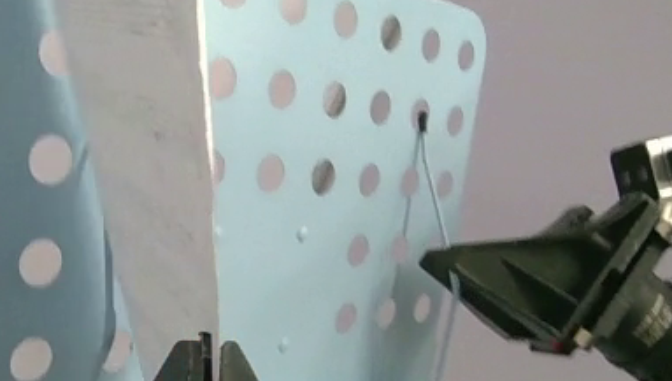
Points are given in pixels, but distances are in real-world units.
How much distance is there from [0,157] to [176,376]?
0.588 feet

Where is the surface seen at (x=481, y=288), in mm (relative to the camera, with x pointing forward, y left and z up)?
(460, -84, -59)

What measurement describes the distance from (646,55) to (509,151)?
163mm

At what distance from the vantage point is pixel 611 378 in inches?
32.70

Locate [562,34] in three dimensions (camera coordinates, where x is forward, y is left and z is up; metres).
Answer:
(0.861, -0.235, 0.164)

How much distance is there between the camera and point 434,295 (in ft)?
1.725

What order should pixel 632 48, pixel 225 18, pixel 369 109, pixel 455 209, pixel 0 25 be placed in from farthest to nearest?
pixel 632 48
pixel 455 209
pixel 369 109
pixel 225 18
pixel 0 25

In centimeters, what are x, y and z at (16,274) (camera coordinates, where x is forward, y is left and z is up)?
(26.7, 12.0, -3.1)

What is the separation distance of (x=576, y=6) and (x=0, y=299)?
2.419 ft

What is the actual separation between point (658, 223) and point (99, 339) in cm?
33.3

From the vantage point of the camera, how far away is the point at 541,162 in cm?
86.2

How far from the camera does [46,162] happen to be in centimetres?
27.1

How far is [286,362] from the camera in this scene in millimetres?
426

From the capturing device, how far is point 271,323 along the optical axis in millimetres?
411

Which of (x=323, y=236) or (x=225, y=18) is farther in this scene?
(x=323, y=236)

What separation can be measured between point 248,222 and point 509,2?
1.990 ft

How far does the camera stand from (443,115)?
49.7cm

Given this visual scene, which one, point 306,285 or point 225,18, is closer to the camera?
point 225,18

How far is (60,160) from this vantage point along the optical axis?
0.274m

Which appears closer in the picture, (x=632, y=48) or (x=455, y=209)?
(x=455, y=209)

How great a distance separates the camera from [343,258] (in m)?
0.448

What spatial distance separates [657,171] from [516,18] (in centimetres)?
43.7

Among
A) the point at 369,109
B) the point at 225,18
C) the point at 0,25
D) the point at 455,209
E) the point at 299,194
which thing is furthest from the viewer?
the point at 455,209
